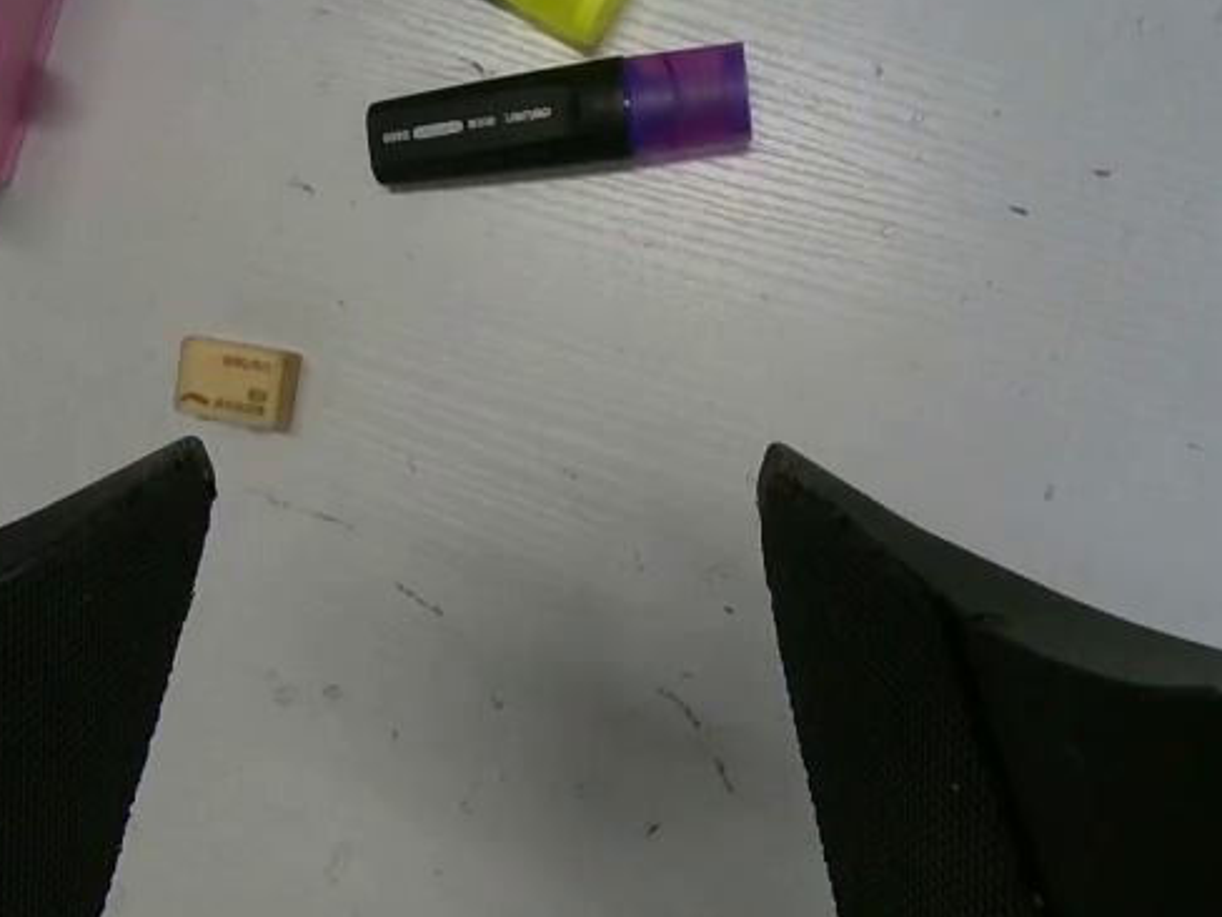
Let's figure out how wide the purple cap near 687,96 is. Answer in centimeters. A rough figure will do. 3 centimeters
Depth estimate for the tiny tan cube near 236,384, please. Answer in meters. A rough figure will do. 0.28 meters
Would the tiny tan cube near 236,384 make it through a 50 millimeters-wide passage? Yes
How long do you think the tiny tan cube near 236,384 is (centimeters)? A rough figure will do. 3 centimeters
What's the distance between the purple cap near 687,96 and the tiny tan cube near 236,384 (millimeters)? 149 millimeters
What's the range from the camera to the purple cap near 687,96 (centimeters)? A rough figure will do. 25 centimeters
